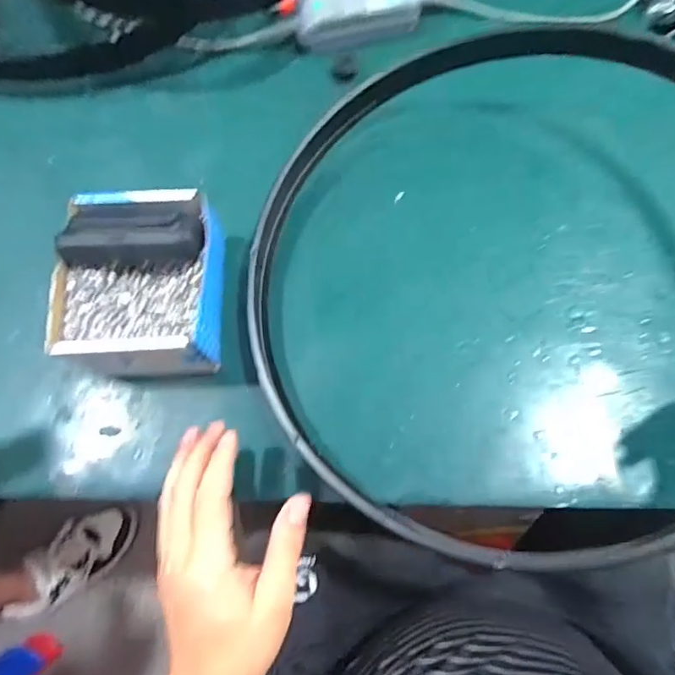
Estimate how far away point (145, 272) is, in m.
0.390
